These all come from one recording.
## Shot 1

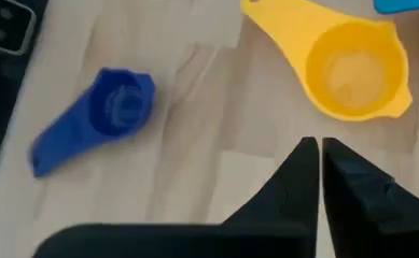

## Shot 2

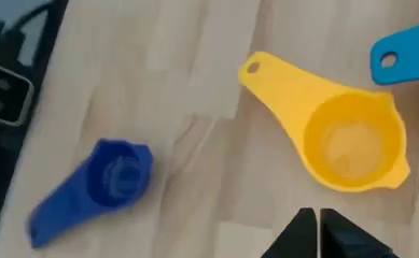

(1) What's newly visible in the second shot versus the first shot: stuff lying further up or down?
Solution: up
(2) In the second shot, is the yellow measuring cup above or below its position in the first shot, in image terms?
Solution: below
